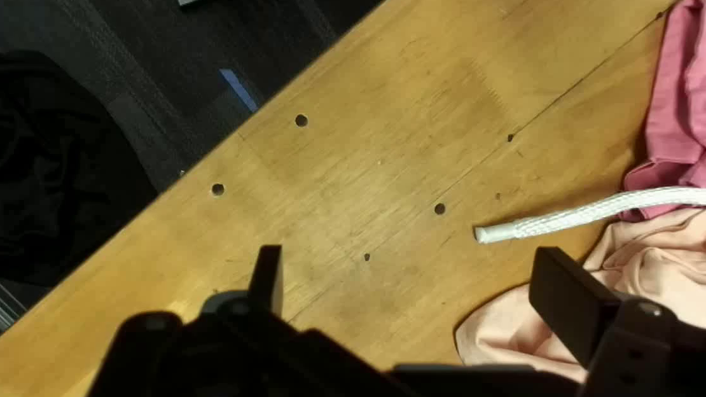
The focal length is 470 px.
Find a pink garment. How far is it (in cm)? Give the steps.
Pixel: (685, 126)
Edge pixels: (674, 6), (674, 185)
Size in the image = 185 - 6 = 179 px
Real size ≈ 13.6 cm
Depth = focal length × real size / size in the image = 470 × 13.6 / 179 = 35.7 cm
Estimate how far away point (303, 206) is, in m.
0.360
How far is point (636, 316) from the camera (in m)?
0.112
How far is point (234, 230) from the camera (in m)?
0.358
